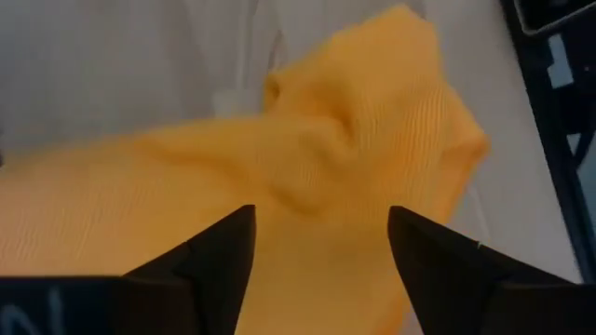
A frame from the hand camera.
Prompt: Lateral shift needed to align the end effector with the yellow towel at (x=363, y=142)? Report lengths in centimeters. Digits only. Use signs: + is right.
Response: +2

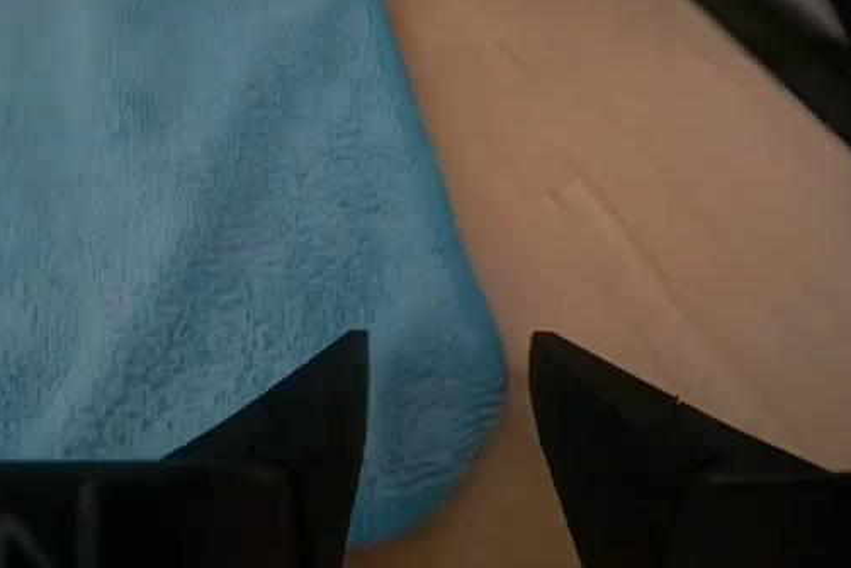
Prompt: Lateral shift needed to align the end effector with the blue cloth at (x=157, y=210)? Report lengths in centimeters. Digits only. Count right as positive.
Response: -8

